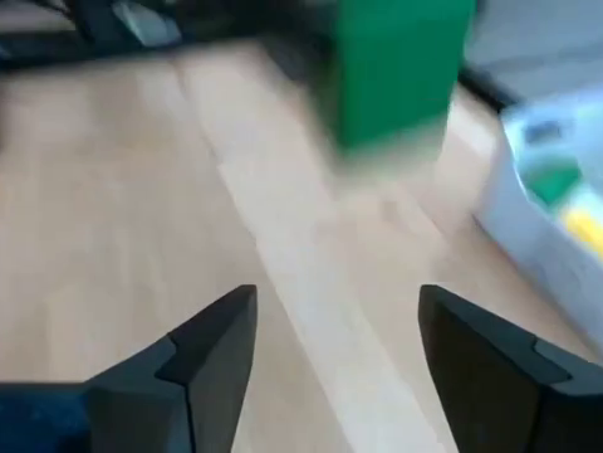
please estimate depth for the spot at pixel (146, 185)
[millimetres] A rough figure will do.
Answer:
approx. 337 mm
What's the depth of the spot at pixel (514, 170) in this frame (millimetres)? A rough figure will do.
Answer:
approx. 276 mm
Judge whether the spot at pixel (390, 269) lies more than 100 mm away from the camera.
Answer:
yes
